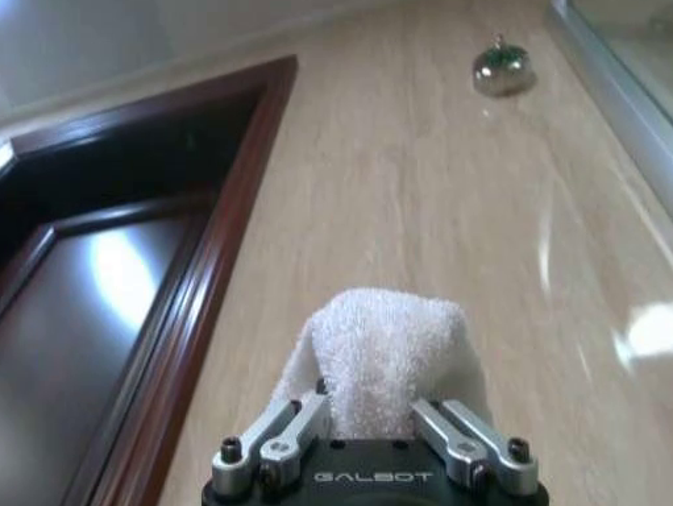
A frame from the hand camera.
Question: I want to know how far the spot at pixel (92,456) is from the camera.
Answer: 23.0 inches.

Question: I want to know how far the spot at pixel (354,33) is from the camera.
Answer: 40.5 inches.

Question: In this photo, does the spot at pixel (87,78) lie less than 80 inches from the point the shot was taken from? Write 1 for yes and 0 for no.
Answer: 1

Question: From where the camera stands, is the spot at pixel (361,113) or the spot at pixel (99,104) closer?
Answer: The spot at pixel (361,113).

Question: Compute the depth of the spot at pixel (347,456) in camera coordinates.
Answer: 5.7 inches.

